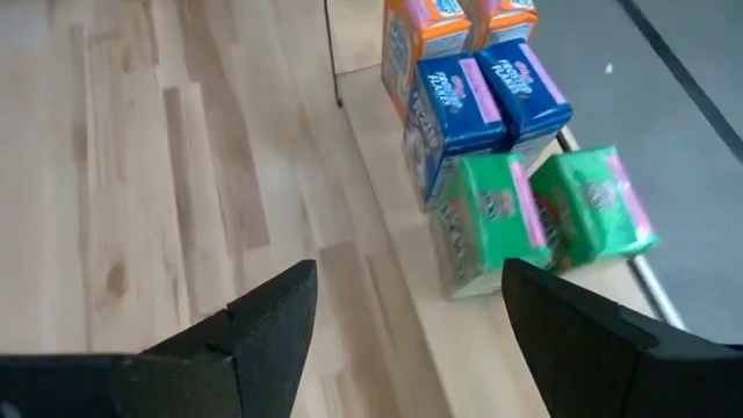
Based on the photo, the length of the blue cereal box at column 538, row 110 is estimated at 7.8 centimetres.
The span of the blue cereal box at column 538, row 110 from edge to edge is 4.0 centimetres.
A straight line from the green box at column 592, row 214 to the blue cereal box at column 538, row 110 would be 7.6 centimetres long.
